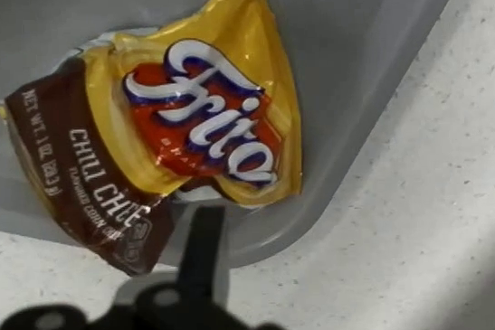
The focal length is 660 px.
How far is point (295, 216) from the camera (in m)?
0.338
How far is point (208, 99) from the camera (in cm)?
28.0
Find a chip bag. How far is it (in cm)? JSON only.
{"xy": [161, 114], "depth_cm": 27.9}
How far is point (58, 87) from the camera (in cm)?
24.5
